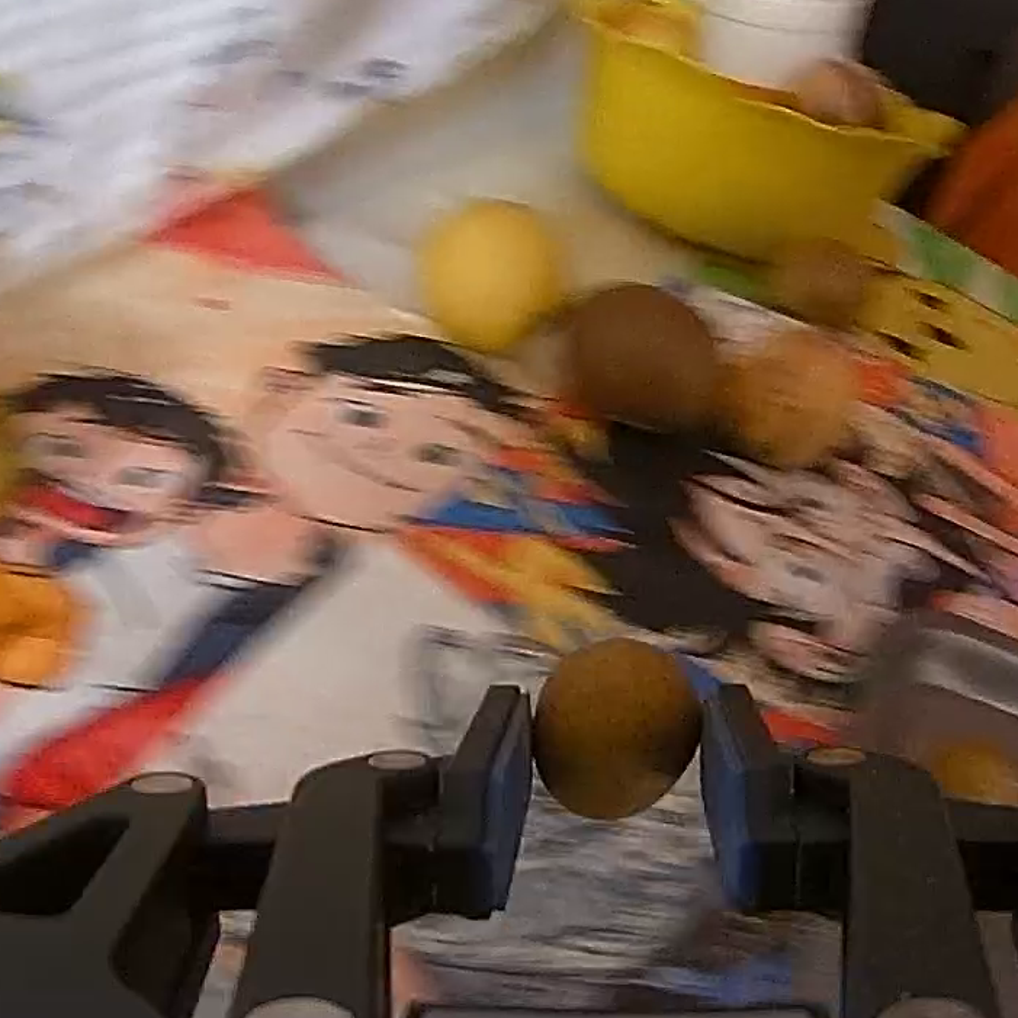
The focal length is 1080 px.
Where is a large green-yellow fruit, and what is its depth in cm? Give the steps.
Location: (488, 260)
Edge pixels: (432, 320), (547, 223)
Size in the image = sqrt((547 - 432)^2 + (320 - 223)^2) = 150 px
True size: about 5.4 cm
Depth = focal length * true size / size in the image = 1080 * 5.4 / 150 = 38.9 cm
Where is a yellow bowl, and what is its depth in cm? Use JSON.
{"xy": [731, 169], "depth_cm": 49.5}
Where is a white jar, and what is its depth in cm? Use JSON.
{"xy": [779, 12], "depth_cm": 48.2}
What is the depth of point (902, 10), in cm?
82.0
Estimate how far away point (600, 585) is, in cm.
31.0
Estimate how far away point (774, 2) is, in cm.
48.0
